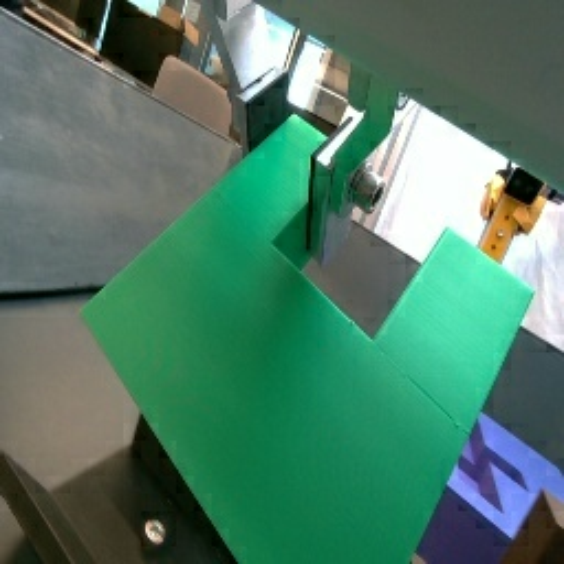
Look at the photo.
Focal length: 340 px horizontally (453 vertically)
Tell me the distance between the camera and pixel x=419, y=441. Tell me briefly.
It's about 8.6 cm away.
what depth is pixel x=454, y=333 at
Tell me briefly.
The depth is 9.8 cm.
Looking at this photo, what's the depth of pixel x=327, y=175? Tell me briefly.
Roughly 11.0 cm.
